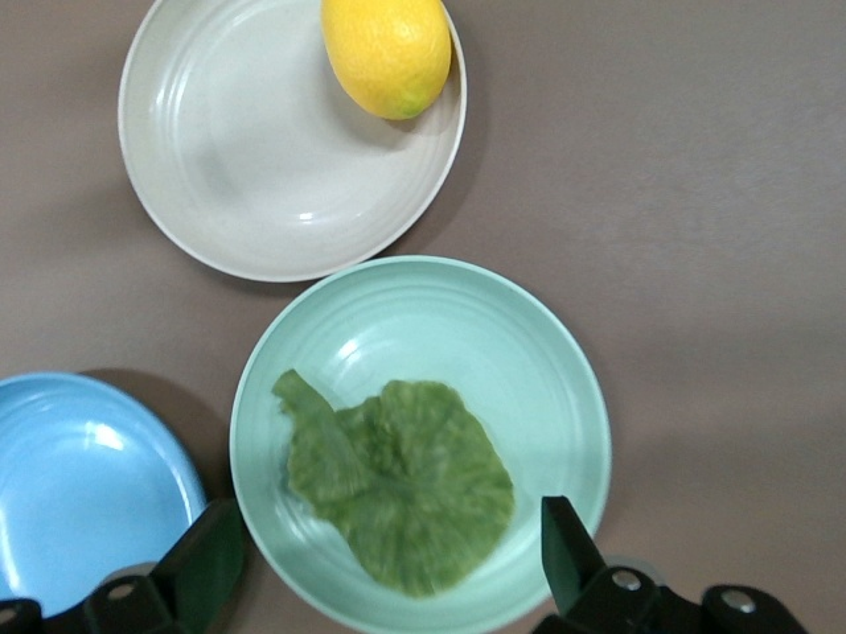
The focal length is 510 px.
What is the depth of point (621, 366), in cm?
27.4
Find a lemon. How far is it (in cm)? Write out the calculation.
Position in the image: (389, 46)
Edge pixels: (329, 60), (450, 60)
Size in the image = 450 - 329 = 121 px
Physical size ≈ 5.9 cm
Distance from the camera = focal length × physical size / size in the image = 510 × 5.9 / 121 = 24.9 cm
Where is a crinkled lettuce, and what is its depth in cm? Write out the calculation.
Position in the image: (403, 469)
Edge pixels: (326, 519), (460, 397)
Size in the image = √((460 - 326)² + (519 - 397)²) = 181 px
Physical size ≈ 9.5 cm
Distance from the camera = focal length × physical size / size in the image = 510 × 9.5 / 181 = 26.8 cm
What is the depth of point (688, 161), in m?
0.274
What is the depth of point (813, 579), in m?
0.258
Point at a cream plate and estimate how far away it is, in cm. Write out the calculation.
Position in the image: (259, 168)
Edge pixels: (120, 140), (459, 140)
Size in the image = 459 - 120 = 339 px
Physical size ≈ 18.8 cm
Distance from the camera = focal length × physical size / size in the image = 510 × 18.8 / 339 = 28.3 cm
